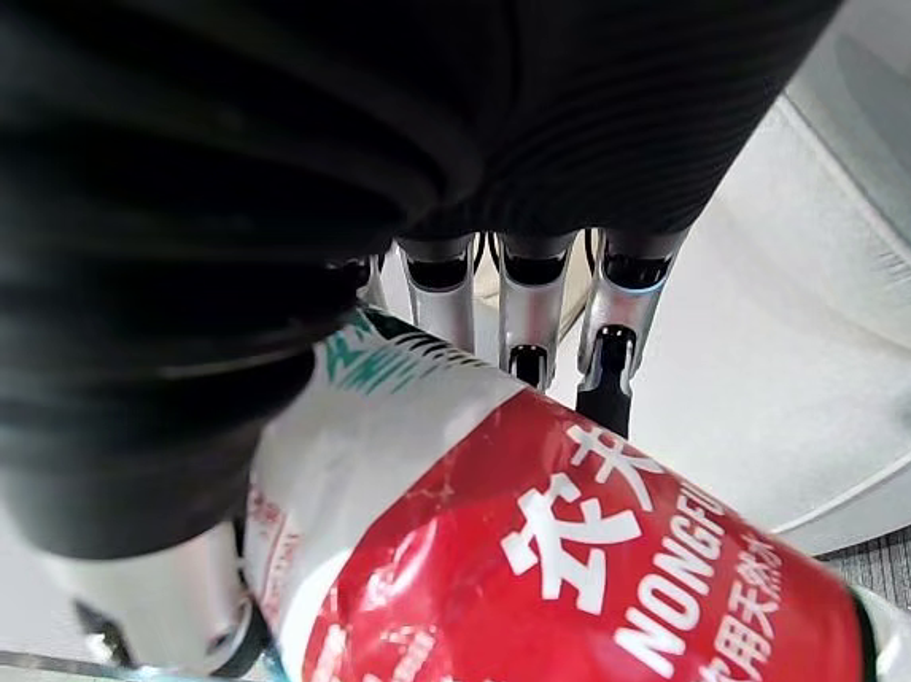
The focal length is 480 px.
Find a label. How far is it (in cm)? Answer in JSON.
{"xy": [557, 603], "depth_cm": 6.7}
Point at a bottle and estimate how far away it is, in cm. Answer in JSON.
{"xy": [485, 581], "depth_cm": 6.9}
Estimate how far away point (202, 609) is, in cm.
7.2
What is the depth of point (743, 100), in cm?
5.4
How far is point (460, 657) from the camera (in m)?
0.06
